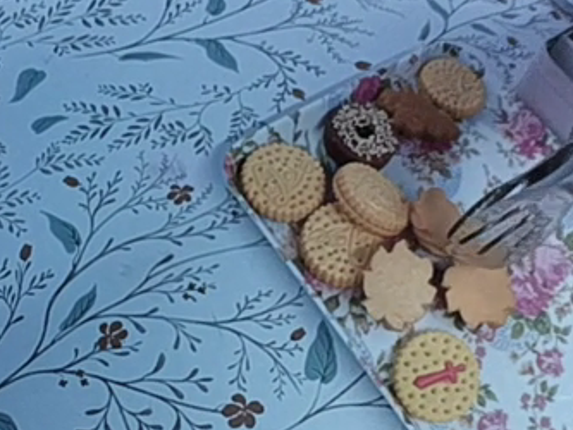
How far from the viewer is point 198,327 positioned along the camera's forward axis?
11.46 inches

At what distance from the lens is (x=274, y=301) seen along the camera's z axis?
0.304m

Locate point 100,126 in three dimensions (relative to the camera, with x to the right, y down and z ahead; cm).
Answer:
(-11.2, -5.5, 34.3)

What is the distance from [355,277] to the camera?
303 millimetres

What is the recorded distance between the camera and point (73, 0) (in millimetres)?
394

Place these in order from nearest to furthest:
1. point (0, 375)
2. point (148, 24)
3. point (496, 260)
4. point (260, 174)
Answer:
point (0, 375) < point (496, 260) < point (260, 174) < point (148, 24)

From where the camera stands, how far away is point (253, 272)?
0.311 meters

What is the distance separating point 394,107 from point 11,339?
26.4 centimetres

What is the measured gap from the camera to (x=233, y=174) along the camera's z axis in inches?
12.77

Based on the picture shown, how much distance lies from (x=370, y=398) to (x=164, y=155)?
7.06 inches

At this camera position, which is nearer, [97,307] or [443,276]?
[97,307]

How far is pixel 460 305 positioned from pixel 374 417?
73 mm

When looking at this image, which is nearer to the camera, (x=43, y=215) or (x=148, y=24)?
(x=43, y=215)

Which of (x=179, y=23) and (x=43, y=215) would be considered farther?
(x=179, y=23)

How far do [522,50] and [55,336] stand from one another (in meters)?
0.399

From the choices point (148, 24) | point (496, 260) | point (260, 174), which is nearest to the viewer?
point (496, 260)

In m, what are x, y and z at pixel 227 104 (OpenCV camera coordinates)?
(-0.036, -0.070, 0.365)

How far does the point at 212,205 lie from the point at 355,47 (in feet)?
0.550

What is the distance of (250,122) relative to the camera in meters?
0.360

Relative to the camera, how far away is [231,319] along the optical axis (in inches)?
11.65

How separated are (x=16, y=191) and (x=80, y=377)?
0.386 feet

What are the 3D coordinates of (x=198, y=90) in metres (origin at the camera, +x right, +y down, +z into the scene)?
(-0.055, -0.080, 0.366)

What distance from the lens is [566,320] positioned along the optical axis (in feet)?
1.059
